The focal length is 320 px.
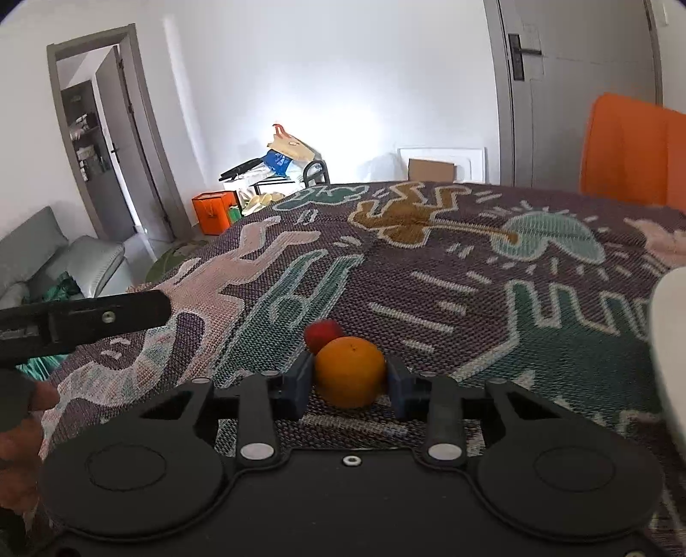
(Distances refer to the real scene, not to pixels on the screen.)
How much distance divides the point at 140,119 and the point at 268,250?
2563mm

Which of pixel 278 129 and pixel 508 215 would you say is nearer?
pixel 508 215

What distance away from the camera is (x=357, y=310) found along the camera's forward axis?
225 mm

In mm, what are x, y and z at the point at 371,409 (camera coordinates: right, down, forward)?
(10, 66, 160)

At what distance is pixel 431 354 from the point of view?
0.18 m

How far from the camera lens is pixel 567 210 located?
0.976 ft

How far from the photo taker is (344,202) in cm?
41.5

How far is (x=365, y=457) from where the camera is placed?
5.6cm

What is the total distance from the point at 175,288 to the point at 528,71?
1.55m

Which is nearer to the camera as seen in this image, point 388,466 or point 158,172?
point 388,466

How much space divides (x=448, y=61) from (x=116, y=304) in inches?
62.95

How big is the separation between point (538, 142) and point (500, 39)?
20.62 inches

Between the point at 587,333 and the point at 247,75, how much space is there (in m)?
2.18

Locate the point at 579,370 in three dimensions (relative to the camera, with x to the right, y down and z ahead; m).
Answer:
(0.129, 0.050, 0.143)

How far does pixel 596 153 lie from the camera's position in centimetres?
42.1

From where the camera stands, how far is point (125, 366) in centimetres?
21.5

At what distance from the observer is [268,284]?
0.898 ft

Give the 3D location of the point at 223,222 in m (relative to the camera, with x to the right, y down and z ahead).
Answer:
(-0.974, -0.459, 2.258)

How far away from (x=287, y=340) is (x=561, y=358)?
0.18 meters

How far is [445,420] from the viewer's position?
0.227 feet

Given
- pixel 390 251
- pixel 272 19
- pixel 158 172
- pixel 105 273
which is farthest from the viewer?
pixel 158 172

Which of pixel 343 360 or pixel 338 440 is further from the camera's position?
pixel 338 440

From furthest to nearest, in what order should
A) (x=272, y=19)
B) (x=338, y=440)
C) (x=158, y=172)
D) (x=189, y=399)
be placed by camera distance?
1. (x=158, y=172)
2. (x=272, y=19)
3. (x=338, y=440)
4. (x=189, y=399)
